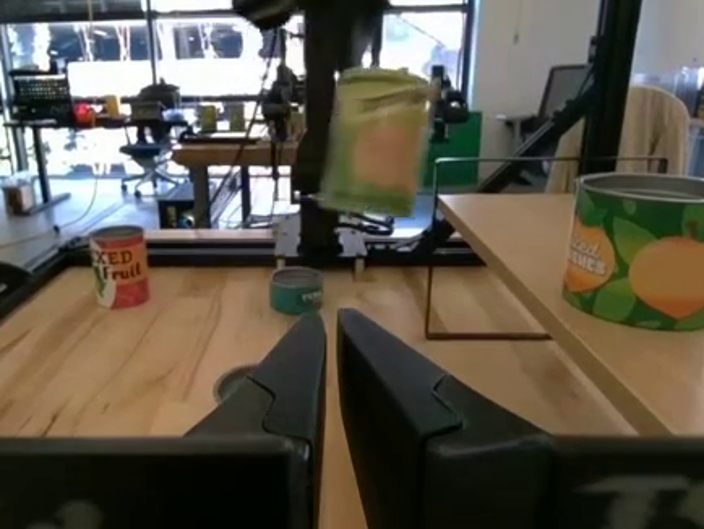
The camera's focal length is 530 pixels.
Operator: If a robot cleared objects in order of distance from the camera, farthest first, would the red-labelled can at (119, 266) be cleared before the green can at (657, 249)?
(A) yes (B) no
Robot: A
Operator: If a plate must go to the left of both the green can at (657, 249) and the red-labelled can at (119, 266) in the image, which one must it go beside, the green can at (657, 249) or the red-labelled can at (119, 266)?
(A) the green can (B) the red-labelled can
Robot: B
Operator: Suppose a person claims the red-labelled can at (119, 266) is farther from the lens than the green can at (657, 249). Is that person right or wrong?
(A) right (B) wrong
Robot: A
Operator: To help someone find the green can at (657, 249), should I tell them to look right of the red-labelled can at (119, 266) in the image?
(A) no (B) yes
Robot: B
